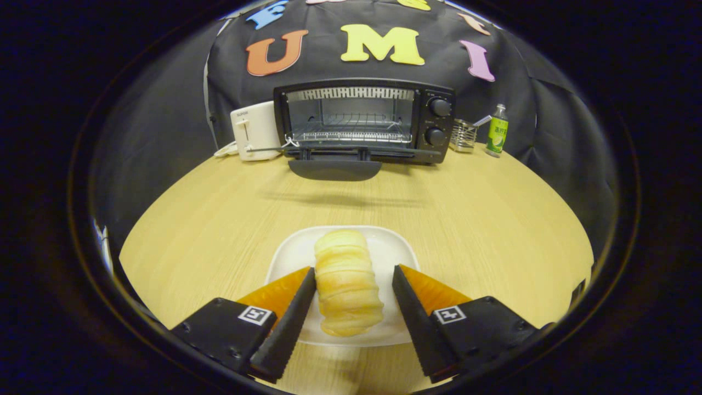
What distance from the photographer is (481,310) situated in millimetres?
57

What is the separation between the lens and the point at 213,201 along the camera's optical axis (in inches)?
9.80

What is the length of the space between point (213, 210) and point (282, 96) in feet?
0.842

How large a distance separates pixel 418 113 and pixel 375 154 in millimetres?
123

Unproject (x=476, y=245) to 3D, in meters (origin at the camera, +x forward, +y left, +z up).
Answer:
(0.169, -0.141, -0.054)

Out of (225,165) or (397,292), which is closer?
(397,292)

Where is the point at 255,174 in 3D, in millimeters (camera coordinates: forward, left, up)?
(326, 205, 71)

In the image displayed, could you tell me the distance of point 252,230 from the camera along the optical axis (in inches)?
7.70

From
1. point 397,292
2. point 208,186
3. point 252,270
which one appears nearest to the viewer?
point 397,292

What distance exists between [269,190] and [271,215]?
0.250 feet

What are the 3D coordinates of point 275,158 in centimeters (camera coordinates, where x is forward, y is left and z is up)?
(38.9, 19.3, 12.8)

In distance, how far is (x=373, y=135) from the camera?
33.3cm

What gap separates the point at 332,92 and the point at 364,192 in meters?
0.256

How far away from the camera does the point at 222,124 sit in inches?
24.33

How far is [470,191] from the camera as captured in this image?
263mm

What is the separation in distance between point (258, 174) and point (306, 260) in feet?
0.847

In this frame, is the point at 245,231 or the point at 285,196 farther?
the point at 285,196

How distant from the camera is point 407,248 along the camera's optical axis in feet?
0.539

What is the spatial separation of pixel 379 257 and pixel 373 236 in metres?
0.028

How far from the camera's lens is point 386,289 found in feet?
0.446

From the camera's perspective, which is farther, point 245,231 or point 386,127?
point 386,127

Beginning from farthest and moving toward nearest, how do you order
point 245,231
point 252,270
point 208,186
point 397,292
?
1. point 208,186
2. point 245,231
3. point 252,270
4. point 397,292

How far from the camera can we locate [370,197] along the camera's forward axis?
252 mm
